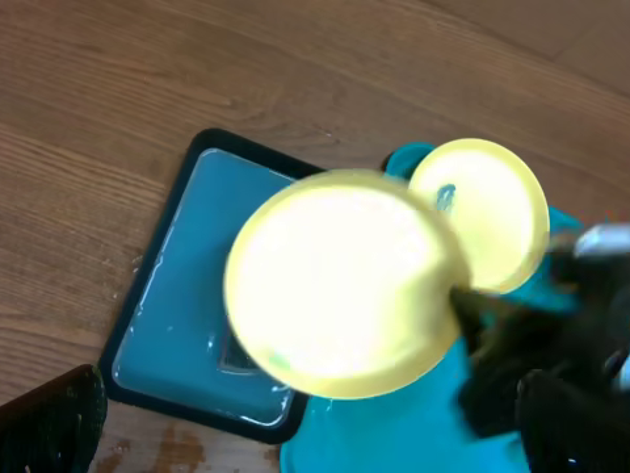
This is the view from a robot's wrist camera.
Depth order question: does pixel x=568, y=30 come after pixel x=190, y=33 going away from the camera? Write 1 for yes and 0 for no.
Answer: 1
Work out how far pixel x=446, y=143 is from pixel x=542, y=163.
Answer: 16.4 centimetres
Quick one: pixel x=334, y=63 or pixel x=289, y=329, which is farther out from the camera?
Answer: Pixel x=334, y=63
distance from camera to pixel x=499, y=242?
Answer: 51.2 centimetres
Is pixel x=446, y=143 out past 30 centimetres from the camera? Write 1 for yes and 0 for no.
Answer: 1
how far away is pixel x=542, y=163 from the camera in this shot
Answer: 56.9 centimetres
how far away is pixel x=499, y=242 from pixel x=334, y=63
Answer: 29.6 centimetres
